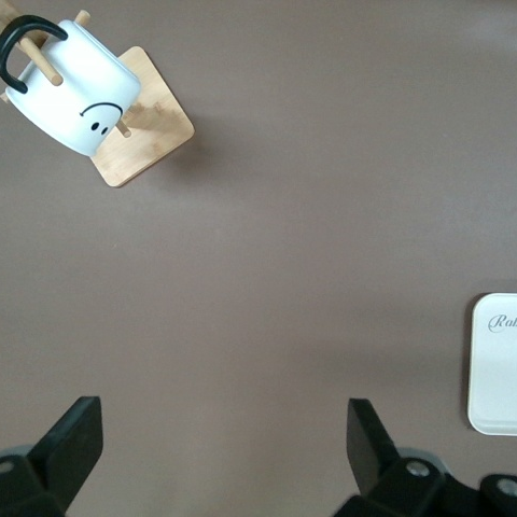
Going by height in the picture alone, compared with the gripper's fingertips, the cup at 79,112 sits higher.
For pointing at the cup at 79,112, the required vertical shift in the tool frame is up.
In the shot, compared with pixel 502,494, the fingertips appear higher.
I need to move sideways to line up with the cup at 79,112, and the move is 0.14 m left.
